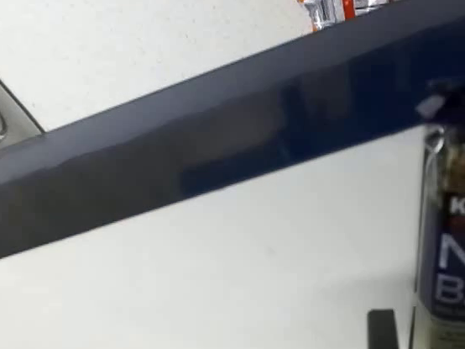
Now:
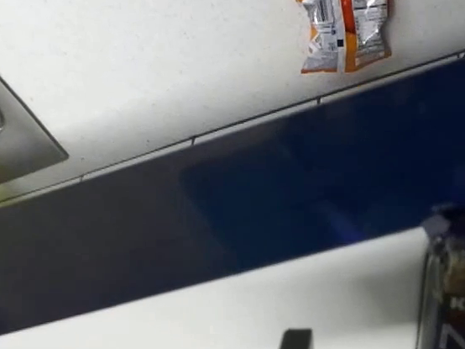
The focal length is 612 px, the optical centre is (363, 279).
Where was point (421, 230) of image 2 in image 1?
[418, 128]
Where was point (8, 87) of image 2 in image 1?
[11, 93]
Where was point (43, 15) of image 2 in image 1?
[45, 20]
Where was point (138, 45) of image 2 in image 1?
[139, 49]
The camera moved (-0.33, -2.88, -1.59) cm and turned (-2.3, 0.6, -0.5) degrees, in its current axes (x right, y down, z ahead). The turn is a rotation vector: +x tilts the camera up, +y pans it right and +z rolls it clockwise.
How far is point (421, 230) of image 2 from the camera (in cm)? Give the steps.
Match in image 1: (418, 128)
Lens distortion: small
Without the rotation = (418, 128) rotated by (2.3, -0.6, 0.5) degrees = (414, 102)
Shift in y = 102 - 230 = -128 px
Pixels from centre = 102 - 279 = -177 px
Depth = (focal length · move down - pixels from centre · move ahead) / shift = (612 · (-2.88) - (-177) · (-1.59)) / (-128) = (-1762.56 - 281.43) / (-128) = -2043.99 / (-128) = 16.0 cm
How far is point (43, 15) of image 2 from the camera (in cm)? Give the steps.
Match in image 1: (45, 20)
Lens distortion: small
Without the rotation = (45, 20) rotated by (2.3, -0.6, 0.5) degrees = (33, -14)
Shift in y = -14 - 15 = -29 px
Pixels from centre = -14 - 279 = -293 px
Depth = (focal length · move down - pixels from centre · move ahead) / shift = (612 · (-2.88) - (-293) · (-1.59)) / (-29) = (-1762.56 - 465.87) / (-29) = -2228.43 / (-29) = 76.8 cm
